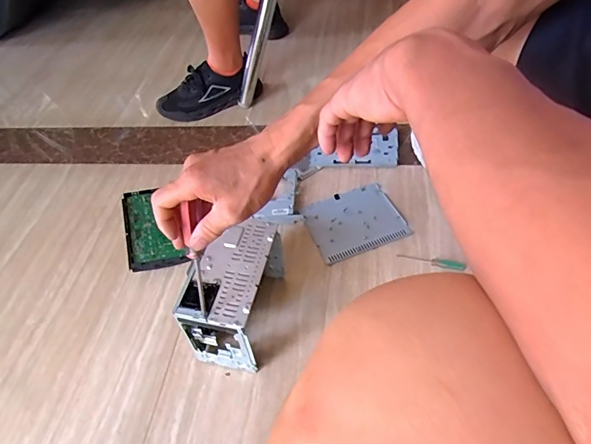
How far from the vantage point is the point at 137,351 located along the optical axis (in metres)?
0.69

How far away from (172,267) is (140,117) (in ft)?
1.72

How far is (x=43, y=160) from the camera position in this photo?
1027 millimetres

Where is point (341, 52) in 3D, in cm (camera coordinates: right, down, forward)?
(14.3, -52.4, 129.8)

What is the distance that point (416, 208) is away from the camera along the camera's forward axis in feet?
2.77

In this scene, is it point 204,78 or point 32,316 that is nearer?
point 32,316

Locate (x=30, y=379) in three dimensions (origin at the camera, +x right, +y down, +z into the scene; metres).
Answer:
(-0.428, 0.254, 0.677)

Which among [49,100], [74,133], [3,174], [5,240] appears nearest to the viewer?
[5,240]

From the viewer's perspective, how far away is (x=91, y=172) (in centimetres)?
99.5

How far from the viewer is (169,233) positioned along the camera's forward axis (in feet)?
1.38

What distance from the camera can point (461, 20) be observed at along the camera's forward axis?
363mm

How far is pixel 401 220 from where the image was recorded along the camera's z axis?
0.82 meters

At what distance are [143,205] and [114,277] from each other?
0.16 meters

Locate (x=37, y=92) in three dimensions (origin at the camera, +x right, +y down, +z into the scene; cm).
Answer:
(-79.0, -39.8, 128.4)

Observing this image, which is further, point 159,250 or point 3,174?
point 3,174

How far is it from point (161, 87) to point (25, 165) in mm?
416

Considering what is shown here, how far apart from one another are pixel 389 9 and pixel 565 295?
5.270ft

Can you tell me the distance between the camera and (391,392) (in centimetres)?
12.0

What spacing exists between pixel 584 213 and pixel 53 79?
150.7 cm

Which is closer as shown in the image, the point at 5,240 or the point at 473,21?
the point at 473,21

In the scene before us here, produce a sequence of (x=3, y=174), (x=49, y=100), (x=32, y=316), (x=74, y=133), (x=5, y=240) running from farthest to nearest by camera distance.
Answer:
(x=49, y=100) > (x=74, y=133) > (x=3, y=174) > (x=5, y=240) > (x=32, y=316)

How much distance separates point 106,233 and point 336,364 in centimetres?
83.6

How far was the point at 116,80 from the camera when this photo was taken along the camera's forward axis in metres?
1.25
